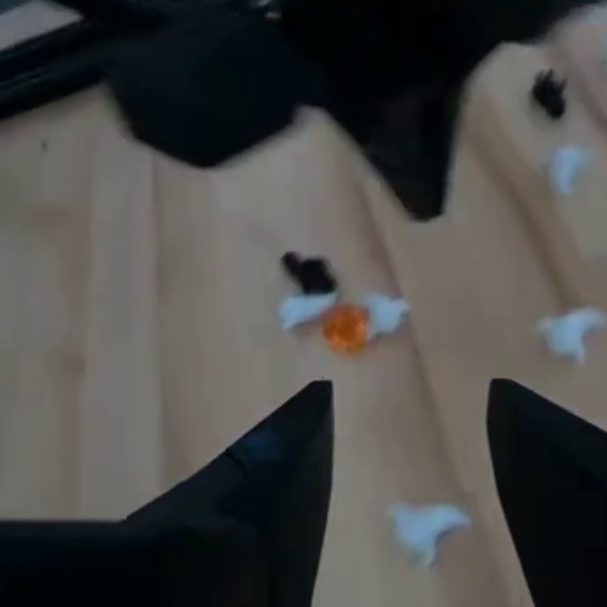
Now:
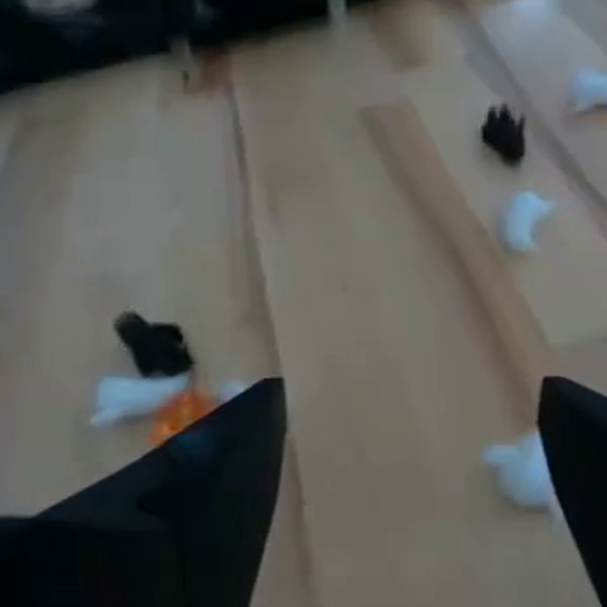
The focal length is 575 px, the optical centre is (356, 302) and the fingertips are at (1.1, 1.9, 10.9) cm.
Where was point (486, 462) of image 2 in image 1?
[537, 331]
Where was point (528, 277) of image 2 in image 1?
[568, 211]
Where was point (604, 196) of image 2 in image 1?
out of view
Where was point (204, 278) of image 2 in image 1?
[334, 224]
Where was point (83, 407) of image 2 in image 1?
[270, 316]
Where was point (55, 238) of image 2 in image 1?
[213, 197]
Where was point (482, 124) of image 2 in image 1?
[532, 86]
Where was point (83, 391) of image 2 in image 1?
[267, 306]
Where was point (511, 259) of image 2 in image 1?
[555, 199]
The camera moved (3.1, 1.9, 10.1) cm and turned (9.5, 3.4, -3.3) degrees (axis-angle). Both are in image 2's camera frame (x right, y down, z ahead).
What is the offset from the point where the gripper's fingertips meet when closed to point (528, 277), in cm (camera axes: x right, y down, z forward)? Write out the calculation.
In image 1: (568, 211)
Lens distortion: small
Corrected for the turn = (568, 211) rotated by (-9.5, -3.4, 3.3) degrees = (530, 319)
Disparity in y = 319 - 277 = 42 px
Pixels from centre = 319 - 302 = 17 px
Depth = (focal length * move down - pixels from centre * move ahead) / disparity = (575 * 1.9 - 17 * 10.1) / 42 = (1092.5 - 171.7) / 42 = 920.8 / 42 = 21.9 cm
Right of the camera = (x - centre x) * depth / focal length = (528 - 356) * 21.9 / 575 = 6.6 cm
Down from the camera = (y - centre y) * depth / focal length = (277 - 302) * 21.9 / 575 = -1.0 cm
From the fingertips = (right, down, depth) - fingertips = (6.6, -1.0, 21.9) - (1.1, 1.9, 10.9) = (5.5, -2.9, 11.0) cm
Would the fingertips close on that exact spot? no
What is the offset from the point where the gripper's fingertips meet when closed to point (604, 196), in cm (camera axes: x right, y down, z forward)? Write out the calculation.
In image 1: out of view, so can't triangulate
Depth ~ 24.7 cm
Right of the camera = (x - centre x) * depth / focal length = (604 - 356) * 24.7 / 575 = 10.7 cm
Down from the camera = (y - centre y) * depth / focal length = (196 - 302) * 24.7 / 575 = -4.6 cm
From the fingertips = (right, down, depth) - fingertips = (10.7, -4.6, 24.7) - (1.1, 1.9, 10.9) = (9.6, -6.5, 13.8) cm
Would the fingertips close on that exact spot? no
